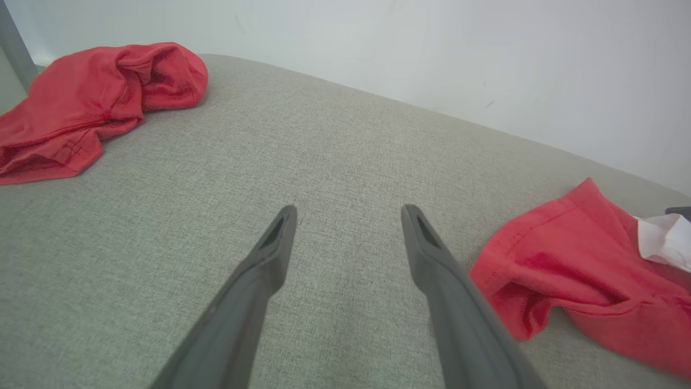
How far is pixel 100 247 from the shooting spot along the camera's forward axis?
16.8 centimetres

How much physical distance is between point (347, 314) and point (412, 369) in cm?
5.2

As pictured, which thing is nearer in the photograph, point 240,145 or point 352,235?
point 352,235

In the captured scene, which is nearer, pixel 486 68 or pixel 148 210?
pixel 148 210

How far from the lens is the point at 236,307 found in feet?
0.212

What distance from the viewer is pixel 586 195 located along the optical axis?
0.953 ft

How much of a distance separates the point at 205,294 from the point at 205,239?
0.040m

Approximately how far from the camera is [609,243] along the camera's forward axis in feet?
0.822

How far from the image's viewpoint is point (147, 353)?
0.141 meters

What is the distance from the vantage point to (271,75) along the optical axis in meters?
0.398

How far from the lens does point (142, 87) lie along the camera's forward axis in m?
0.249

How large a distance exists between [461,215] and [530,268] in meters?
0.069

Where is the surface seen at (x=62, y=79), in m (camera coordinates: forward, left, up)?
(0.224, 0.264, 0.118)

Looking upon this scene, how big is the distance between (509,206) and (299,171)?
216 mm

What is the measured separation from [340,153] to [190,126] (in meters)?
0.154

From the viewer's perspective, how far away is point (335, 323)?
0.166m

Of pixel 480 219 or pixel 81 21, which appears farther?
pixel 81 21

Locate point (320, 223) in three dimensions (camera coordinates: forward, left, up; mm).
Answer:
(208, 20, -14)

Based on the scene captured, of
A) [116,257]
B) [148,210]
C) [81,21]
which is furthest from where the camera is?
[81,21]

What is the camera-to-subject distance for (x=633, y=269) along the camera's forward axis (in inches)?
8.85

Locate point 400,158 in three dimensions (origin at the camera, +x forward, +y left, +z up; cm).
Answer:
(28.5, -6.0, 5.2)

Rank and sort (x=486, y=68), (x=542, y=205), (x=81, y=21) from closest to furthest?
(x=542, y=205), (x=486, y=68), (x=81, y=21)

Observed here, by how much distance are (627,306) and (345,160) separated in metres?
0.251
